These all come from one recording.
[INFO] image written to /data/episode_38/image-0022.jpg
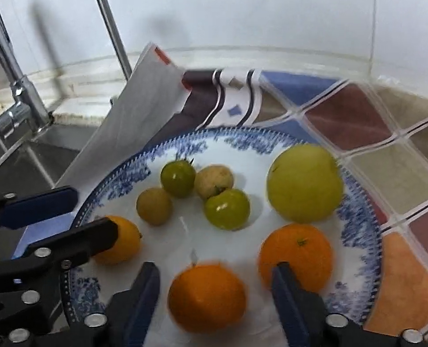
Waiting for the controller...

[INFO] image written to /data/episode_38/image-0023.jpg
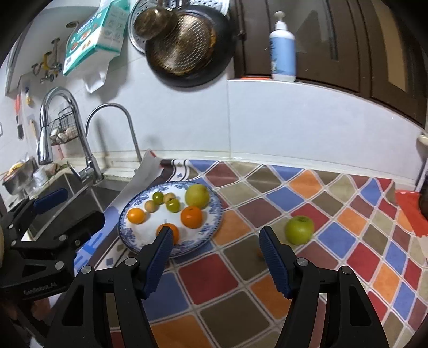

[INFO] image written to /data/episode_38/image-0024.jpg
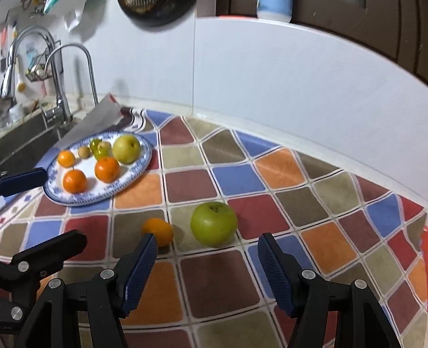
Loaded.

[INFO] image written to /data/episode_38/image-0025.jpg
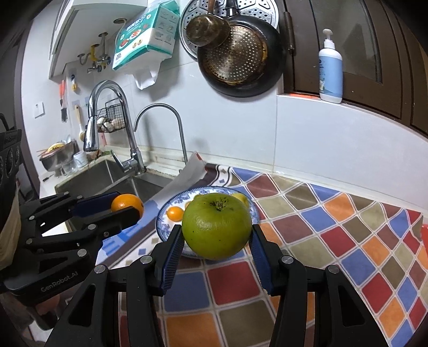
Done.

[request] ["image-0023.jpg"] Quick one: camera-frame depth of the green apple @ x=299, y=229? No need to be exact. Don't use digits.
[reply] twenty-three centimetres
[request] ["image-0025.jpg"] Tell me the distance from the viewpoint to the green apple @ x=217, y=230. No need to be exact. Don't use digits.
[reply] ten centimetres
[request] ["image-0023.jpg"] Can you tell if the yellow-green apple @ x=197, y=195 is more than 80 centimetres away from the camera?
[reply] no
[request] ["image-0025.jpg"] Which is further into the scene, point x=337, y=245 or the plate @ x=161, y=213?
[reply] the plate @ x=161, y=213
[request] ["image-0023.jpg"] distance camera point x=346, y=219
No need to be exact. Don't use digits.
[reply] twenty-seven centimetres
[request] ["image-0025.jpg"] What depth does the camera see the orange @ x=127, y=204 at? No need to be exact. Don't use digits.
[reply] fourteen centimetres
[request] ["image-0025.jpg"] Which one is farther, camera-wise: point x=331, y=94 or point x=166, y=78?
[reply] point x=166, y=78
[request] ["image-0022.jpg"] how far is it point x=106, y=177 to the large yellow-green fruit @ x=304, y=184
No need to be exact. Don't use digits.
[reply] sixteen centimetres
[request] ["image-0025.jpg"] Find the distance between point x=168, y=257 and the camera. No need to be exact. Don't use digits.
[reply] eight centimetres
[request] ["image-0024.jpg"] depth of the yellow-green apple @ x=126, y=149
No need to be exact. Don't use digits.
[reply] twenty-nine centimetres
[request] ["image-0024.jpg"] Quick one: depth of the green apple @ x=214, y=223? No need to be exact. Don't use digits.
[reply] nineteen centimetres
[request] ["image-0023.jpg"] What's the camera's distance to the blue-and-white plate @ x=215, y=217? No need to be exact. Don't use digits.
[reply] thirty centimetres
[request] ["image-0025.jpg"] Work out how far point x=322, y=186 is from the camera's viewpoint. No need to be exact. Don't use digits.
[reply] thirty-five centimetres
